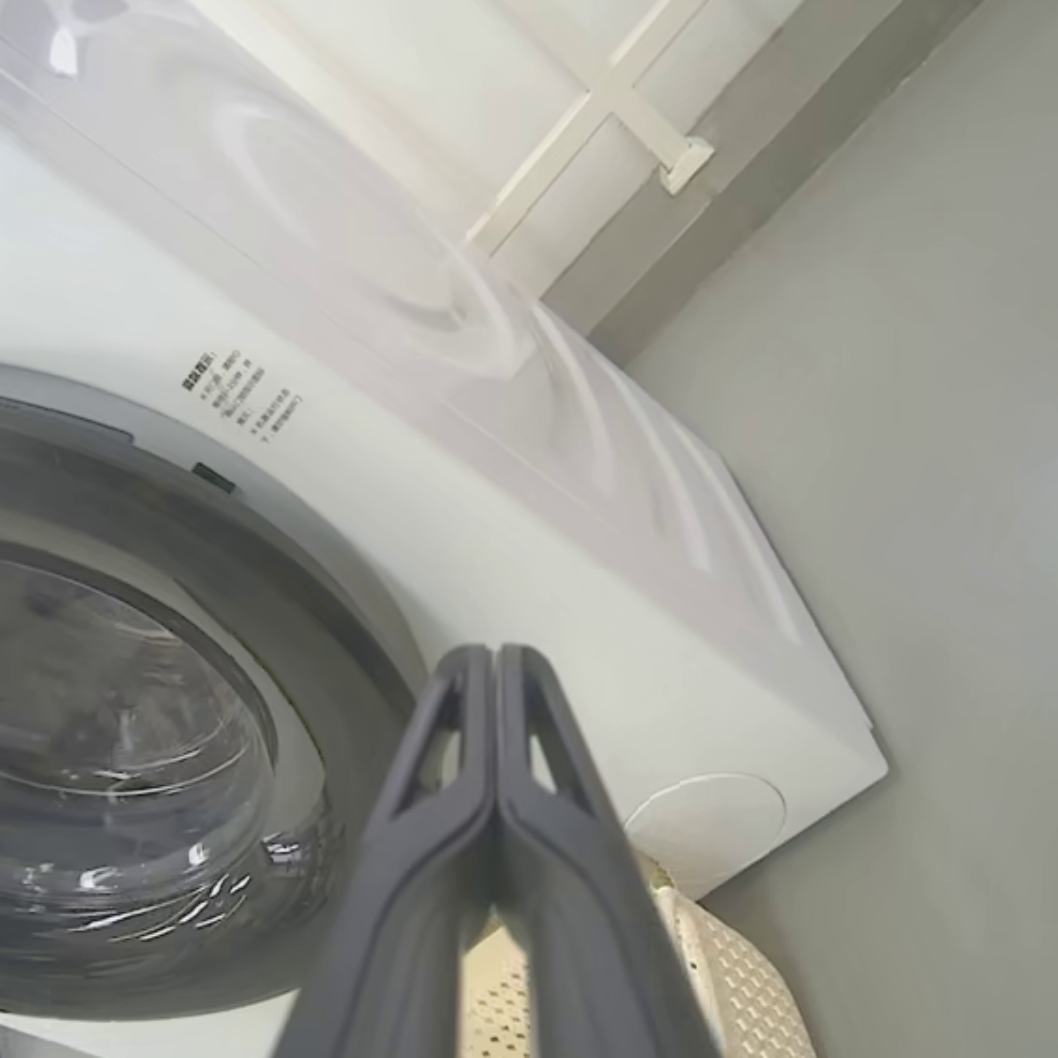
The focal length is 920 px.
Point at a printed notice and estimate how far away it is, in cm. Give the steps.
Position in the image: (257, 405)
Endpoints: (198, 357), (285, 426)
Size in pixels = √((285 − 198)² + (426 − 357)²) = 111 px
True size ≈ 4.6 cm
Depth = focal length × true size / size in pixels = 920 × 4.6 / 111 = 38.1 cm
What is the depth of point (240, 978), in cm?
58.1
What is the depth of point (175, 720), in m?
0.555
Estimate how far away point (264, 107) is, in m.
0.594
